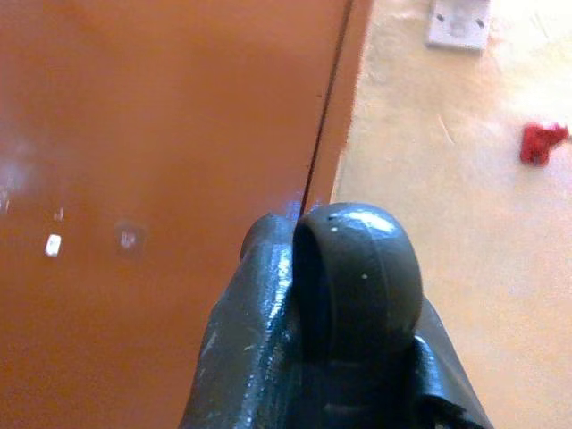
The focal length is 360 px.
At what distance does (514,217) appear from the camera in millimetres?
535

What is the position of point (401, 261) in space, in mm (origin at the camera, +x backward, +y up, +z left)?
(-61, -9, -19)

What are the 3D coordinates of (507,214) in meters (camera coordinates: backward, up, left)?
(-0.536, -0.007, -0.328)

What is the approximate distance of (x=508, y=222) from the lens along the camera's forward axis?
1.755 feet

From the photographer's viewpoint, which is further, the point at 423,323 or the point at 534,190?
the point at 534,190

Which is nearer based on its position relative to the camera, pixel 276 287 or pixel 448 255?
pixel 276 287

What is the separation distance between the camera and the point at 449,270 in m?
0.53

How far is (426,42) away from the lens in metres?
0.57

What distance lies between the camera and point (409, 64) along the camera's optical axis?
22.29 inches

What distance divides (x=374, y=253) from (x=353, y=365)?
19mm

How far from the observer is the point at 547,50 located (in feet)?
1.82

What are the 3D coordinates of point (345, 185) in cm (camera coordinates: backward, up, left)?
(-56.2, 3.7, -9.1)

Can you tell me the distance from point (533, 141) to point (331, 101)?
0.31m

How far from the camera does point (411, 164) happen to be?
0.55 m

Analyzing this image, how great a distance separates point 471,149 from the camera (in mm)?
548

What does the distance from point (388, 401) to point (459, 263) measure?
53.2 centimetres

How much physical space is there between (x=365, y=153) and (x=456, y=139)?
0.14 meters

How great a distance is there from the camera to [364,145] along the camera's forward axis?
1.850 feet

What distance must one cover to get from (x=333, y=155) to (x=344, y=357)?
0.48m

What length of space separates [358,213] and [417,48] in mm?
596

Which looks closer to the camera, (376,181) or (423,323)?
(423,323)
